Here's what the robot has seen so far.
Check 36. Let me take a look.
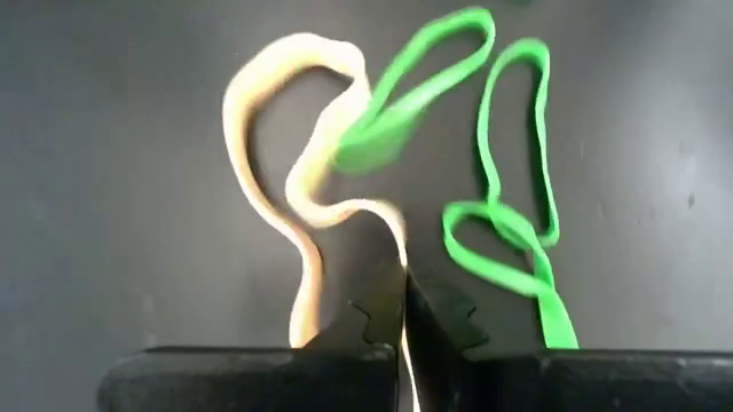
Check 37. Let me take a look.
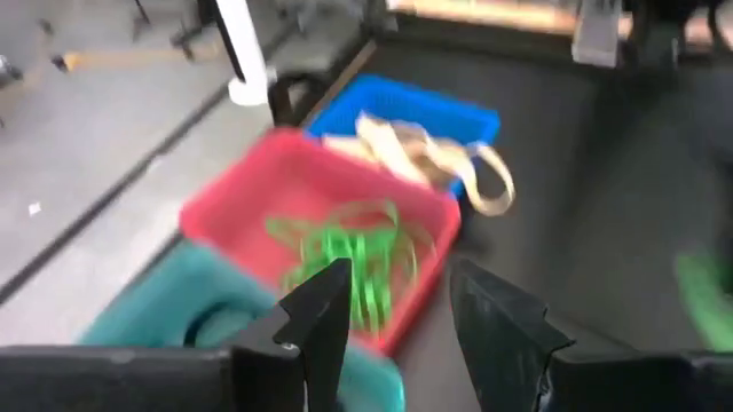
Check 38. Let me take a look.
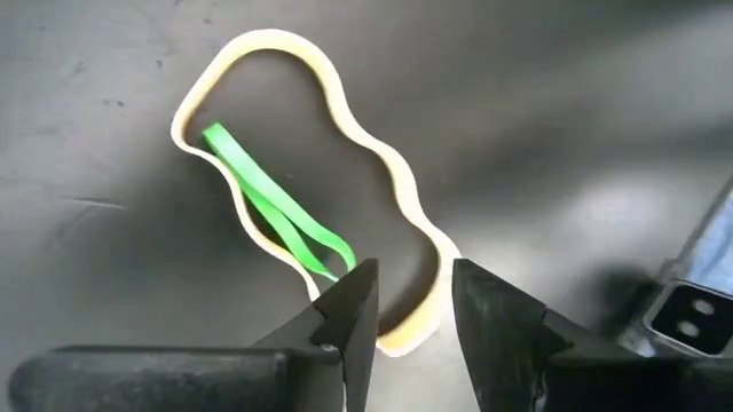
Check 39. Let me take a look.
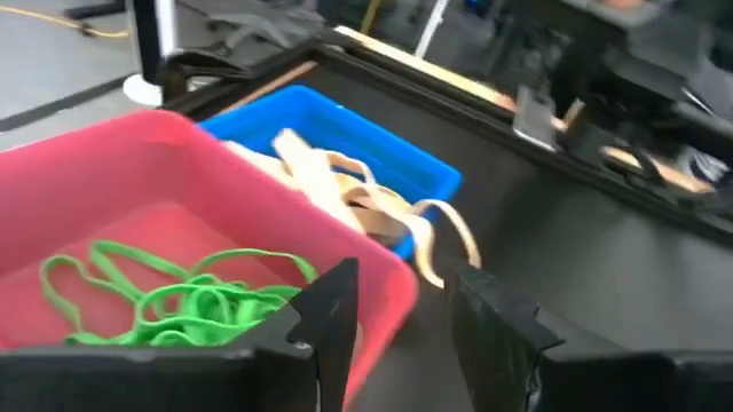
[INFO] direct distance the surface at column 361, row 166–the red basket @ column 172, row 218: 13.1 centimeters
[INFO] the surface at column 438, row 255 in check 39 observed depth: 29.5 centimeters
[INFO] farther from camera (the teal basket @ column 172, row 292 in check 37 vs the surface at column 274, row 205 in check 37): The surface at column 274, row 205 in check 37
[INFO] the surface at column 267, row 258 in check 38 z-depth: 15.2 centimeters
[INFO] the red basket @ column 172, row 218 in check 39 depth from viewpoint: 24.1 centimeters
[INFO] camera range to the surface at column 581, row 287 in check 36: 13.7 centimeters
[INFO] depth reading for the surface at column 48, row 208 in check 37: 151.4 centimeters
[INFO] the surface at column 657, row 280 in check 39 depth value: 34.8 centimeters
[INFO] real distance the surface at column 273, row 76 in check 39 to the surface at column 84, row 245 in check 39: 26.9 centimeters
